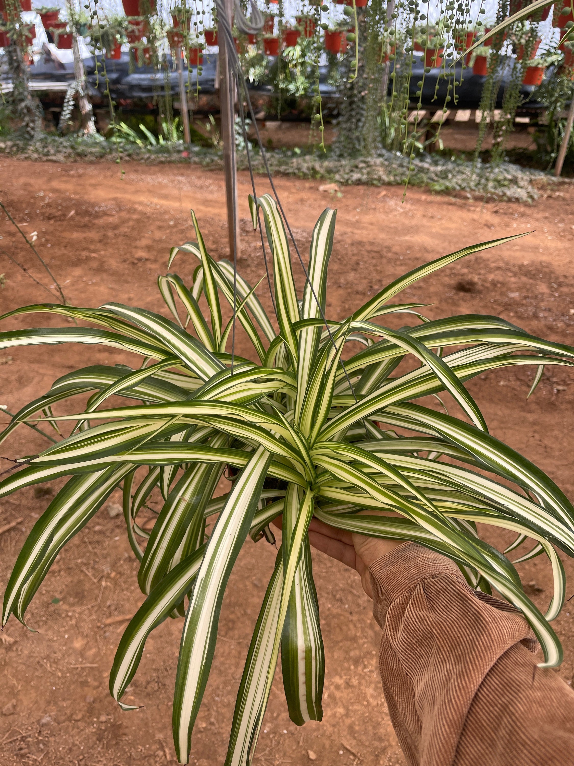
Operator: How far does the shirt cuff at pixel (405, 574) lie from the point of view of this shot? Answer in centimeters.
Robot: Somewhere near 77.4 centimeters.
